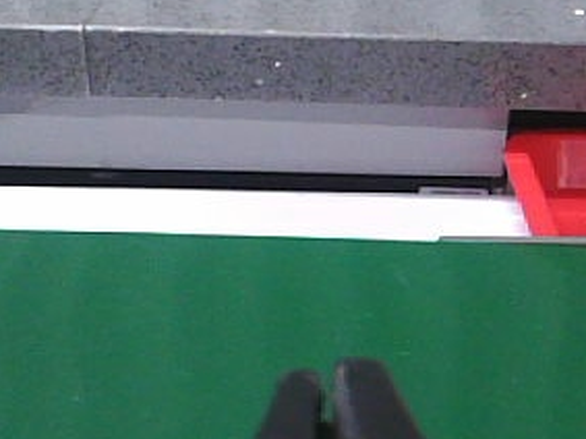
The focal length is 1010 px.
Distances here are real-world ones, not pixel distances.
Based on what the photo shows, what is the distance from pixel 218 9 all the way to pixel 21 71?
0.353 feet

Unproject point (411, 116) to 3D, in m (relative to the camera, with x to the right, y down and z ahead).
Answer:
(0.063, -0.054, 0.534)

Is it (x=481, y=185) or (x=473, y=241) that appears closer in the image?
(x=473, y=241)

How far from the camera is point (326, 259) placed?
36.4 cm

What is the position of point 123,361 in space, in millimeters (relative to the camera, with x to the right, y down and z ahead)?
(-52, 43, 315)

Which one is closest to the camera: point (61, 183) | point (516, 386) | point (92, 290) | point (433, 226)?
point (516, 386)

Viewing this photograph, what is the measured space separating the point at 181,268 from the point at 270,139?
20.5 centimetres

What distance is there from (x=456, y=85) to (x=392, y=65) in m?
0.04

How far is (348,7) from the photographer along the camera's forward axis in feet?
1.80

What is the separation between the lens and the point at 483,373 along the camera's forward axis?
307 mm

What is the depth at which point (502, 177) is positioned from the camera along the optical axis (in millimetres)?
554

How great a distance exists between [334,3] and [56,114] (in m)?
0.16

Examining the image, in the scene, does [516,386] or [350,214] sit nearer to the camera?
[516,386]

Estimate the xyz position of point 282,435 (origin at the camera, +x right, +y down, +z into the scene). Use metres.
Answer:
(-0.001, 0.020, 0.097)

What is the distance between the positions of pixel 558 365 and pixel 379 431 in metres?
0.23

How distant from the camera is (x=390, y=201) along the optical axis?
1.797ft

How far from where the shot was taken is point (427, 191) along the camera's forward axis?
56.2 centimetres

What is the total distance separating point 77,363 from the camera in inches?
12.42

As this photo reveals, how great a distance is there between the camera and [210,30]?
1.684 feet

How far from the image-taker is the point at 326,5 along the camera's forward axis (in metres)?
0.55

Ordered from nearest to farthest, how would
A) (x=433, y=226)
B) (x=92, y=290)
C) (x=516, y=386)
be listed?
(x=516, y=386), (x=92, y=290), (x=433, y=226)

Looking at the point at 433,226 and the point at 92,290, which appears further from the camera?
the point at 433,226

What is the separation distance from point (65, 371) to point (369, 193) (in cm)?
28.0
